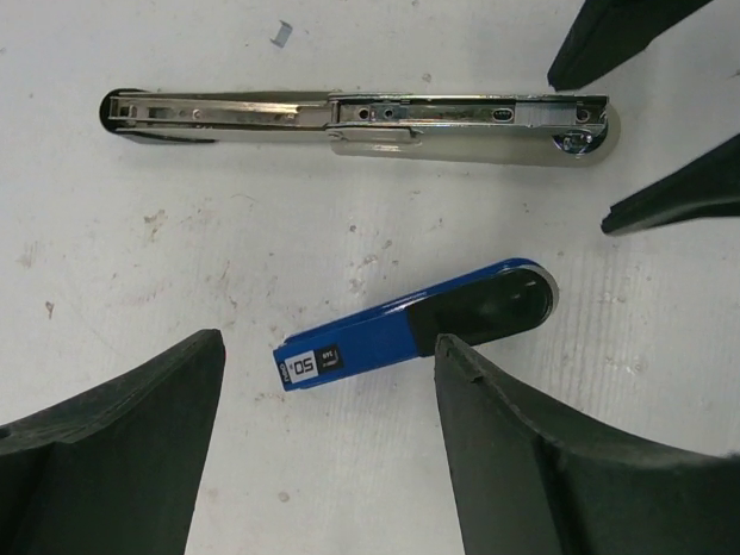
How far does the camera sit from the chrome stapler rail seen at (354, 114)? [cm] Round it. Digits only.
28
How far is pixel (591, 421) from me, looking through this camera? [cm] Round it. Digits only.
9
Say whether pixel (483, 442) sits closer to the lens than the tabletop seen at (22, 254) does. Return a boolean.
True
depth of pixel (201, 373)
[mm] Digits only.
125
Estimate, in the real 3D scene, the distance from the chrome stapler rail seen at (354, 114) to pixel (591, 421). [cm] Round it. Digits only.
22
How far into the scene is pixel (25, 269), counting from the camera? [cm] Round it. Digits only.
34
